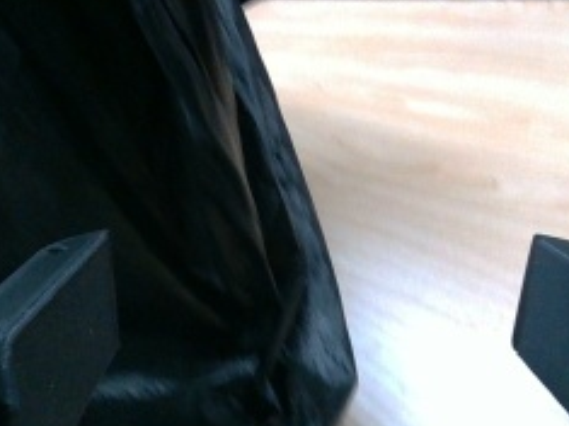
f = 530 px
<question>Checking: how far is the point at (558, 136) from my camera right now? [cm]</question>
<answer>about 32.7 centimeters</answer>
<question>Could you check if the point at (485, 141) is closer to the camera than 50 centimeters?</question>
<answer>yes</answer>
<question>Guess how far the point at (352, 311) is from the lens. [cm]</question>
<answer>about 26.9 centimeters</answer>
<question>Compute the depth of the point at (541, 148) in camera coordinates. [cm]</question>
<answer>about 32.4 centimeters</answer>
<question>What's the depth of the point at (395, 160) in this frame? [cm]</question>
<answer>about 35.9 centimeters</answer>
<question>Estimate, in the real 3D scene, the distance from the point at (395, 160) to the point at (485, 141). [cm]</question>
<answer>about 5.7 centimeters</answer>
